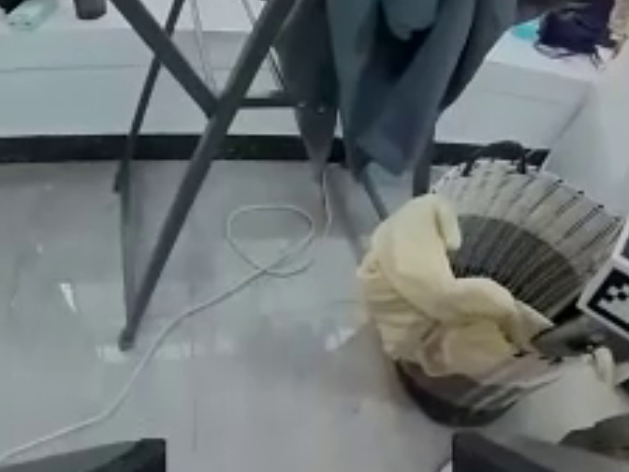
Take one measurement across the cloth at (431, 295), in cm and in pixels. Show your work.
Actual size ≈ 24.9 cm
Edge pixels: (377, 231), (495, 369)
Apparent size = √((495 − 377)² + (369 − 231)²) = 182 px
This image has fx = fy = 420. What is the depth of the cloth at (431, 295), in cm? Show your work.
Depth = focal length × actual size / apparent size = 420 × 24.9 / 182 = 57.5 cm
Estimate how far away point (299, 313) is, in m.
0.918
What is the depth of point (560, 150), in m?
1.287
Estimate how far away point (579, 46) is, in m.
1.185
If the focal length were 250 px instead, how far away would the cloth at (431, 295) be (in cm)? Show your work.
Depth = focal length × actual size / apparent size = 250 × 24.9 / 182 = 34.2 cm
